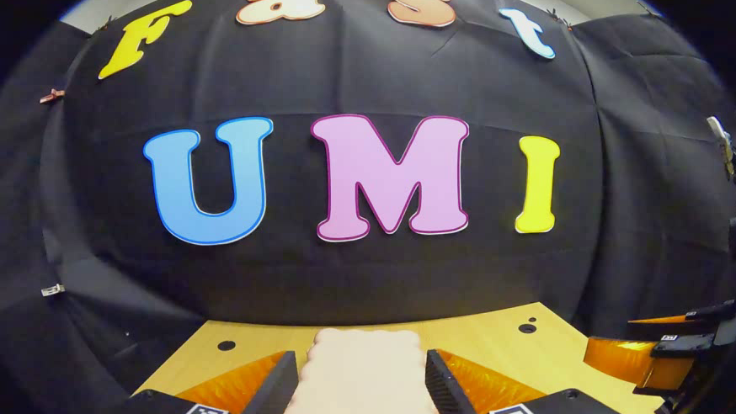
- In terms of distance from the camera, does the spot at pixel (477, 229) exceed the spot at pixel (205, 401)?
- Yes
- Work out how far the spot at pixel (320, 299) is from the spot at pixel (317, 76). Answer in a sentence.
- I get 25.1 inches.
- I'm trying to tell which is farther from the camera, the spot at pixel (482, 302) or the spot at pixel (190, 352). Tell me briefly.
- Probably the spot at pixel (482, 302).
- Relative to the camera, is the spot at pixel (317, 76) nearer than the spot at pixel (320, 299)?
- Yes
